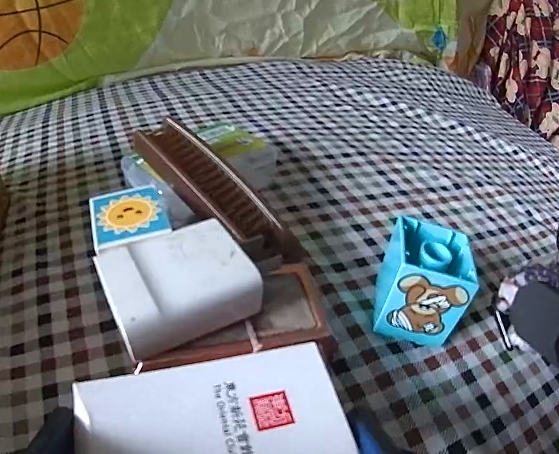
Which lies at the greater depth: the red seal located at 269,411 or the blue bear block located at 427,294? -> The blue bear block.
Is the brown case located at 286,313 at a shallower depth than the white charger located at 184,288? Write 1 for yes and 0 for no. -> 0
closest to cam between point 182,356 and the sun block located at 130,217? -> Point 182,356.
Find the depth of the wooden comb located at 216,185. Answer in cm. -> 17.5 cm.
Going by depth from the camera, is point 20,52 the nearer one relative to point 373,332? Write 1 for yes and 0 for no. -> 0
I'm trying to figure out how much farther back point 20,204 is than point 291,422. Any idea (cm)? -> 11.1 cm.
What depth does the camera see point 322,220 at (cm)? -> 21.3 cm.
